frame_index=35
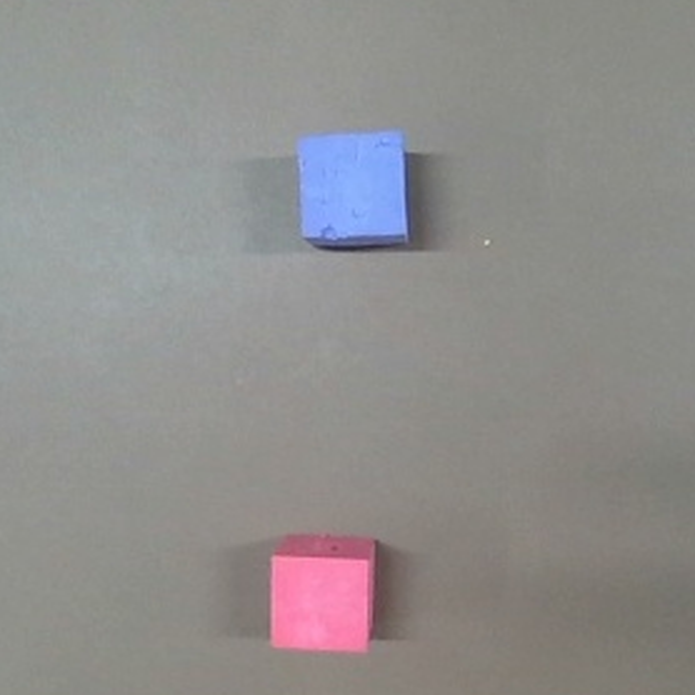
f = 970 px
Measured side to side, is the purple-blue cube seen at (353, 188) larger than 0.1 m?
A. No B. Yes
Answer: A
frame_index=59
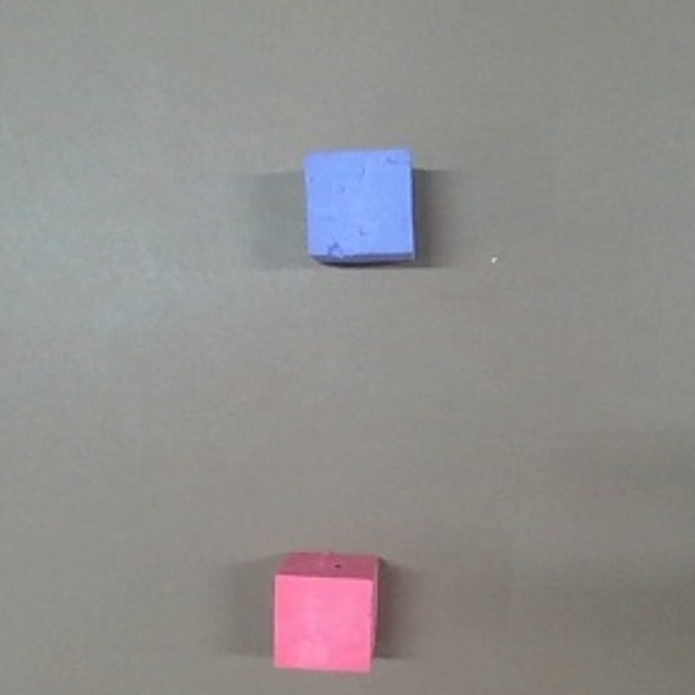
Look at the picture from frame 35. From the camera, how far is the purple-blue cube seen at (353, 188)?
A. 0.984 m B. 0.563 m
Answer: B
